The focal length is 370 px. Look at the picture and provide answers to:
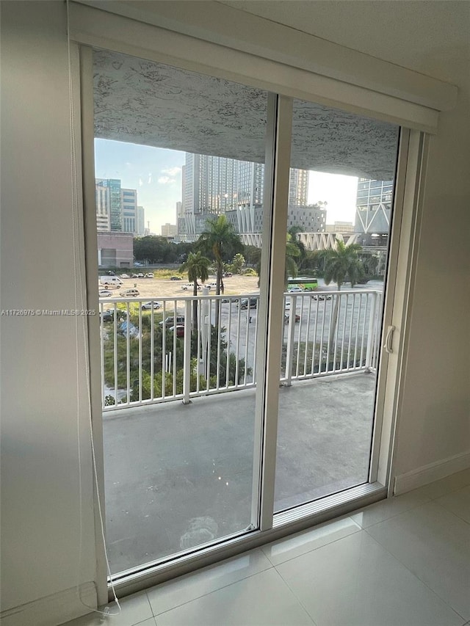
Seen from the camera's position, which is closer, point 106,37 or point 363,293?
point 106,37

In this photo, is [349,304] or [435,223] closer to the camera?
[435,223]

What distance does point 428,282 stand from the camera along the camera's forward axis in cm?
203

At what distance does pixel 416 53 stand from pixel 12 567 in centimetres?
250

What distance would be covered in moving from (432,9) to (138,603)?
2483 mm

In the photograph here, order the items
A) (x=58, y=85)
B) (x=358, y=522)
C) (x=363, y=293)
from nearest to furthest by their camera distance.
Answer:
(x=58, y=85), (x=358, y=522), (x=363, y=293)

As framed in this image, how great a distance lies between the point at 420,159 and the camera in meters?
1.86

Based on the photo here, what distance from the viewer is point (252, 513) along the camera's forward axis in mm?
1835

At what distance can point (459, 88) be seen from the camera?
184cm

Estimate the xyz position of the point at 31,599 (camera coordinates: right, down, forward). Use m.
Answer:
(-0.73, 1.03, 1.32)

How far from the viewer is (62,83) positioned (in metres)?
1.12

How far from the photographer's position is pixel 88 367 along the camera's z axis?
1.30 meters

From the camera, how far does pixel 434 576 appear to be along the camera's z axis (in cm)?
164

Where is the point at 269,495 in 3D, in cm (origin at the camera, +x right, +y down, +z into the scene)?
(17, 89, 180)

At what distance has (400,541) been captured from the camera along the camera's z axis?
183 centimetres

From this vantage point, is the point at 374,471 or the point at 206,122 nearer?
the point at 206,122

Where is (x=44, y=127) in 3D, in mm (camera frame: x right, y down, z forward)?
(-576, -562, 1115)

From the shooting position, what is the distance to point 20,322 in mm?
1172

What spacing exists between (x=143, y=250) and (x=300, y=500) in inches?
62.5

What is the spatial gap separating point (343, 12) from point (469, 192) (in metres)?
1.24

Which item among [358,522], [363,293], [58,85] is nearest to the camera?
[58,85]

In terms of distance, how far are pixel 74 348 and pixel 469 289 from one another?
2175 millimetres

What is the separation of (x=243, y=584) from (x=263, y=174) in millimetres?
1763
